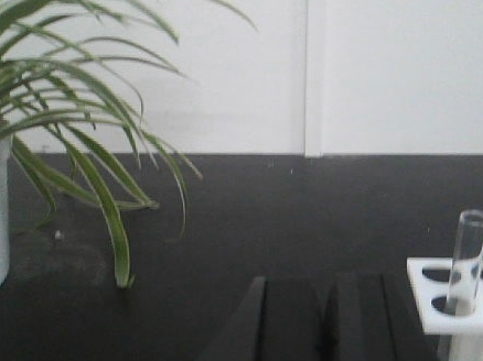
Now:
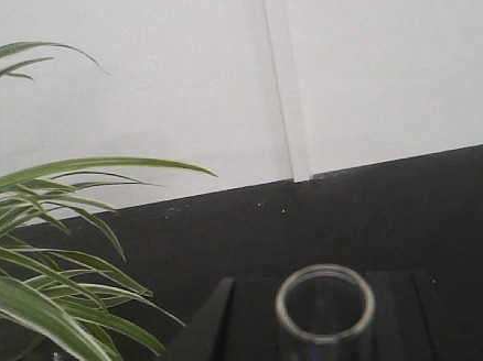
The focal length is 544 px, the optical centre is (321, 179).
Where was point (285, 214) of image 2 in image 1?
[292, 174]
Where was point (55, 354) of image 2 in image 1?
[58, 233]
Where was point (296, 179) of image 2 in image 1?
[306, 155]
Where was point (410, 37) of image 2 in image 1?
[433, 37]
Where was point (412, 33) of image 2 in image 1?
[435, 33]
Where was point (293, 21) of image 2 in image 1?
[330, 1]
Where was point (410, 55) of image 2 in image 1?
[430, 54]
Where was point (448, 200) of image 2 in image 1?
[448, 183]
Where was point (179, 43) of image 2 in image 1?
[225, 2]
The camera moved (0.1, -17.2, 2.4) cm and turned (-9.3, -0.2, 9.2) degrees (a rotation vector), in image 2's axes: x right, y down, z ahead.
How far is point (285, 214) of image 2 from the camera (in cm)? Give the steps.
In image 1: (292, 174)
Lens distortion: small
With the camera's turn undone = (292, 174) rotated by (9.3, 0.2, -9.2) degrees = (286, 90)
Disparity in y = 90 − 214 = -124 px
Pixels from centre = 90 − 179 = -89 px
Depth = (focal length × move down − pixels from centre × move ahead) / disparity = (544 × (-17.2) − (-89) × 2.4) / (-124) = (-9356.8 − (-213.6)) / (-124) = -9143.2 / (-124) = 73.7 cm
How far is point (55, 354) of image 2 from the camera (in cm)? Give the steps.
In image 1: (58, 233)
Lens distortion: small
With the camera's turn undone = (58, 233) rotated by (9.3, 0.2, -9.2) degrees = (68, 186)
Disparity in y = 186 − 354 = -168 px
Pixels from centre = 186 − 179 = 7 px
Depth = (focal length × move down − pixels from centre × move ahead) / disparity = (544 × (-17.2) − 7 × 2.4) / (-168) = (-9356.8 − 16.8) / (-168) = -9373.6 / (-168) = 55.8 cm
